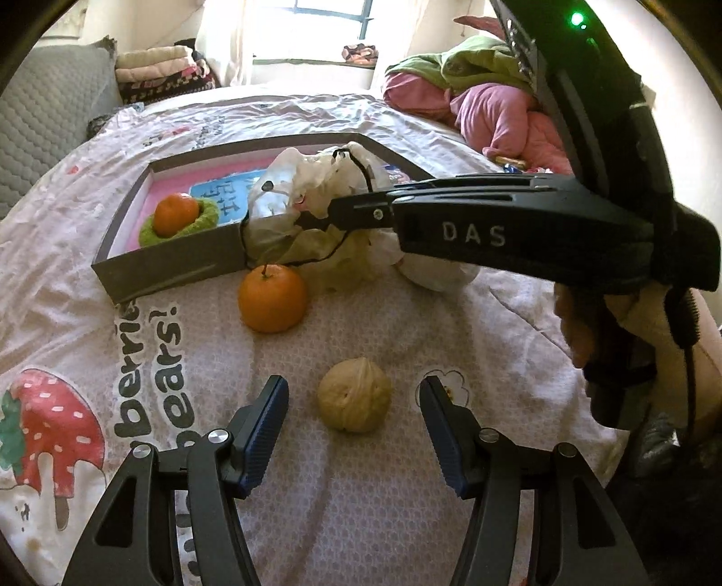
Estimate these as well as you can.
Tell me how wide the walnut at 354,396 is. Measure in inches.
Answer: 1.3 inches
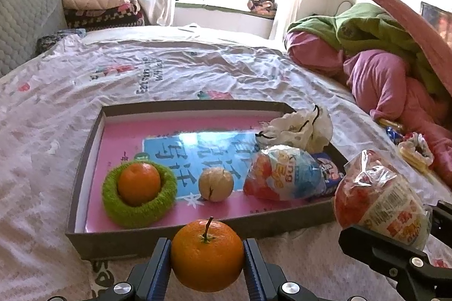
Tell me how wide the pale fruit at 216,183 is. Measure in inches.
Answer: 1.3 inches
